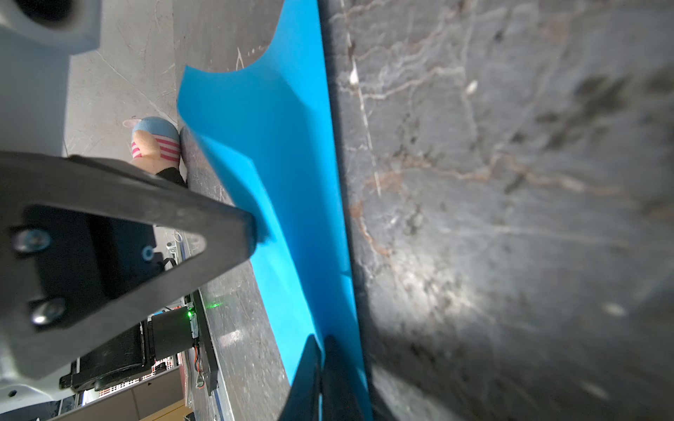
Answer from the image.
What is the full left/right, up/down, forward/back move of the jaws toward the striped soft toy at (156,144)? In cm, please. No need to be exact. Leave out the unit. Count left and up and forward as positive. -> [26, 1, 33]
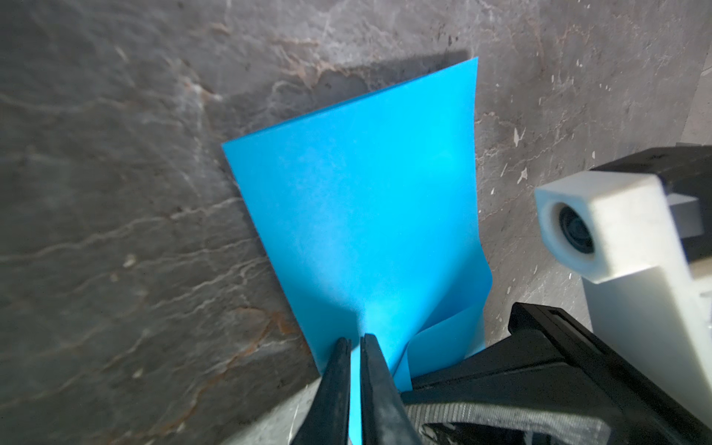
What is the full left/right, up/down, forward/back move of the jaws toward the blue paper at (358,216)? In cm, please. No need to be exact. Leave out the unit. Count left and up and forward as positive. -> [0, 5, 1]
